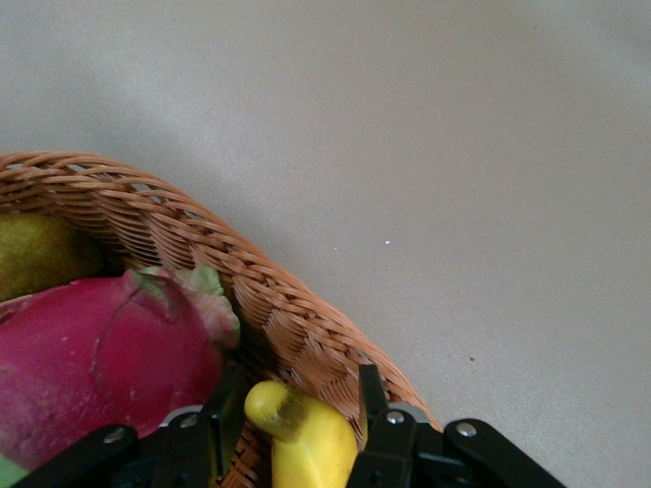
Going straight from the yellow banana at 305,440 to the magenta dragon fruit at 102,357 covers 8.0 cm.
For the yellow banana at 305,440 versus point 572,472, the deeper object is point 572,472.
The actual distance between point 572,472 and point 569,240 is close to 13.2 cm.
Along the camera's viewing axis, point 296,452 is 15.1 cm out.
Point 593,24 has a depth from the camera of 26.5 cm.
The magenta dragon fruit at 102,357 appears at a camera distance of 13.5 cm.
